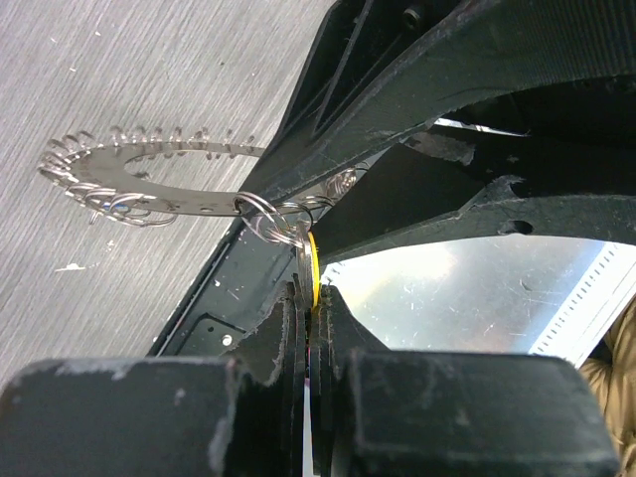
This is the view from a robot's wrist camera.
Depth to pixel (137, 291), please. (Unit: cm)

It's about 37.2 cm away.

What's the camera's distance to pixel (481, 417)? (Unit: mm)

Depth: 31 mm.

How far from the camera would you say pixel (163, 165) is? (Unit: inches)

Roughly 13.7 in.

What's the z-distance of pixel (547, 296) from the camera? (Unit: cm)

55.6 cm or so.

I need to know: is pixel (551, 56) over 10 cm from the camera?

no

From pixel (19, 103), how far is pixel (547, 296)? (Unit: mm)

645 mm or so.

